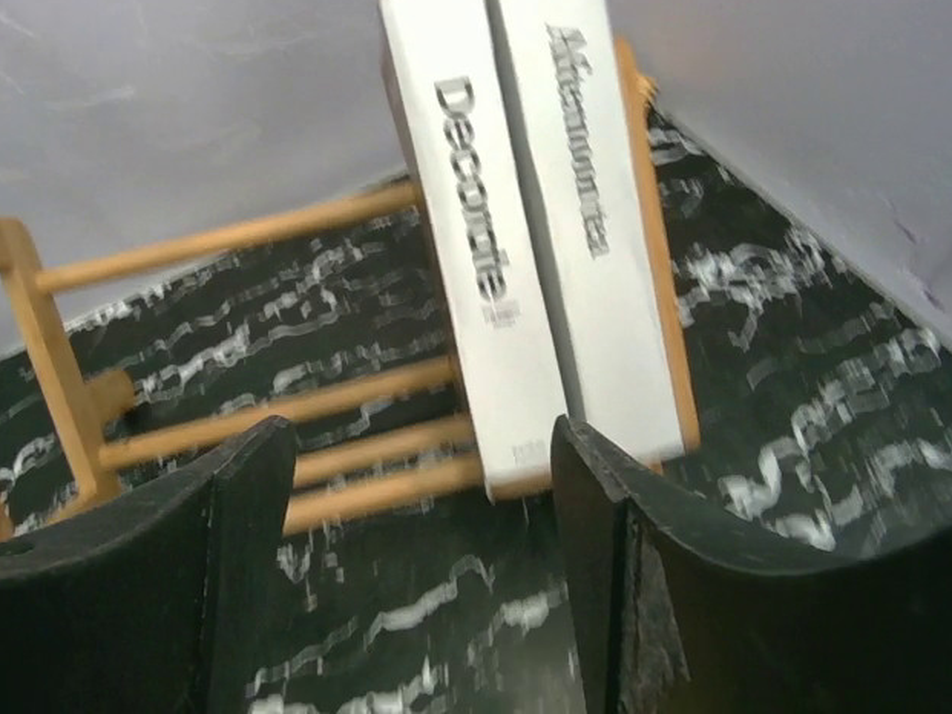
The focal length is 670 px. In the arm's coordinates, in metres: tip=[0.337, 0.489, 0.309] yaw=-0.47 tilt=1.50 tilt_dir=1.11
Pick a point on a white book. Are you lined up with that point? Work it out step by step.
White book: pixel (440, 71)
Going straight down, the gripper lands at: (486, 675)
Error right in the image ≈ 0.003 m
Error up in the image ≈ 0.170 m
Image right, in the arm's axes = (cos(yaw), sin(yaw)) = (cos(-0.47), sin(-0.47)) = (0.892, -0.453)
Image up, in the arm's axes = (-sin(yaw), cos(yaw)) = (0.453, 0.892)
Move = error right × image right + error up × image up = 0.003 × (0.892, -0.453) + 0.170 × (0.453, 0.892) = (0.080, 0.150) m
Goal = tip + move = (0.337, 0.489) + (0.080, 0.150) = (0.417, 0.639) m
Length of the move = √(0.080² + 0.150²) = 0.170 m
Lined up (within 0.02 m)? 0.170 ≥ 0.02, so no
